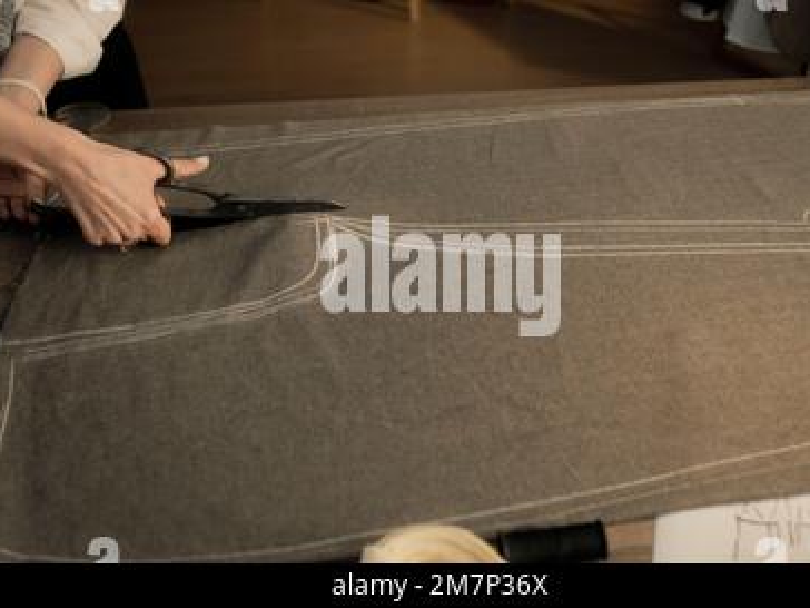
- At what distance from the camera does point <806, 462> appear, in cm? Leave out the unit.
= 64.0
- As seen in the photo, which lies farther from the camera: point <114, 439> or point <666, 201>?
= point <666, 201>
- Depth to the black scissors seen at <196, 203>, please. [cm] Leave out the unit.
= 81.6
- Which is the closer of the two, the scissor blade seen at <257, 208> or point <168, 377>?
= point <168, 377>
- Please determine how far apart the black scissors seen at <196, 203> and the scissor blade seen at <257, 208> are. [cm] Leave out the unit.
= 6.1
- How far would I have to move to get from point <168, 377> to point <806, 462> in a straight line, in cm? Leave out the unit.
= 40.7
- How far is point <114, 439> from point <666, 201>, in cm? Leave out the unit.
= 46.1
